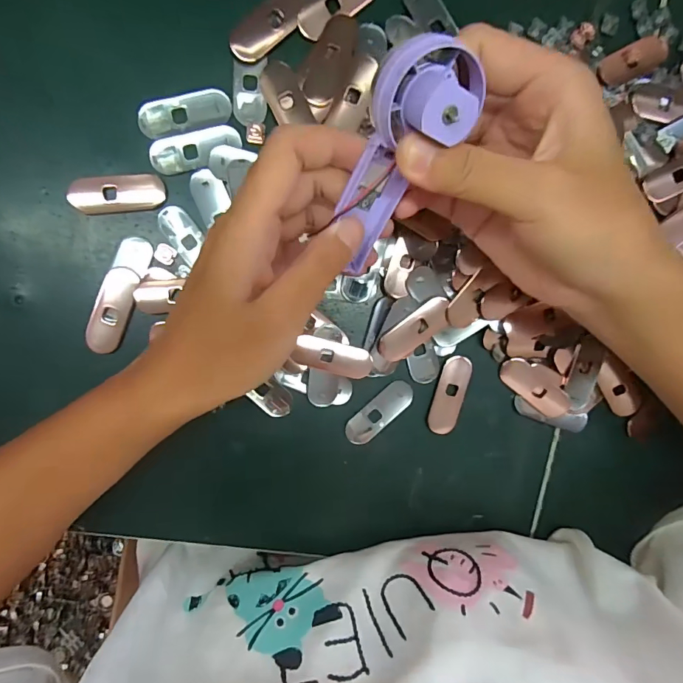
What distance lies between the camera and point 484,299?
0.27 m

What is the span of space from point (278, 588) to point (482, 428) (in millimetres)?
162

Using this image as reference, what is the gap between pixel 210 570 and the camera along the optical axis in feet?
0.99

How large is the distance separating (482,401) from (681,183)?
173 mm

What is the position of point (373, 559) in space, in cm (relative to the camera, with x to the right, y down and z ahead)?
(1.9, 13.1, 26.2)

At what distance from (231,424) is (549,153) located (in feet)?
0.75

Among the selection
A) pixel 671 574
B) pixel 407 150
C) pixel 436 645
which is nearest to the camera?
pixel 407 150

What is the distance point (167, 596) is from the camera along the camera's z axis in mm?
264

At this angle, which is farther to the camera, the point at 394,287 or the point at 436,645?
the point at 394,287

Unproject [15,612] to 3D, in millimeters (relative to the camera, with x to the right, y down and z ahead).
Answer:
(-678, 565, 855)

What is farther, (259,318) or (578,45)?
(578,45)

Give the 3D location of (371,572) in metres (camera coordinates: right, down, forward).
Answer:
(0.017, 0.136, 0.254)

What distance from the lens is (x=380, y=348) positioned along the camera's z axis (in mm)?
276

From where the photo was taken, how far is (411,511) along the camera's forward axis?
0.29m

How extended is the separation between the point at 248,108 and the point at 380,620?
28.7cm

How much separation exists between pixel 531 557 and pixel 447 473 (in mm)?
66

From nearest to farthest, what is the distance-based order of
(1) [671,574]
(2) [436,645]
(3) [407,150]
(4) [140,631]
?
(3) [407,150]
(2) [436,645]
(4) [140,631]
(1) [671,574]

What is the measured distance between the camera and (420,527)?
0.29 metres

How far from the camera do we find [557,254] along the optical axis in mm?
185

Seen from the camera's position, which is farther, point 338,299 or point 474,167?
point 338,299

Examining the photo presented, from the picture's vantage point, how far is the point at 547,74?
180mm

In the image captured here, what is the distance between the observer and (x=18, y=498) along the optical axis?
0.20 metres

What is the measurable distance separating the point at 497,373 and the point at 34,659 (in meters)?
0.32
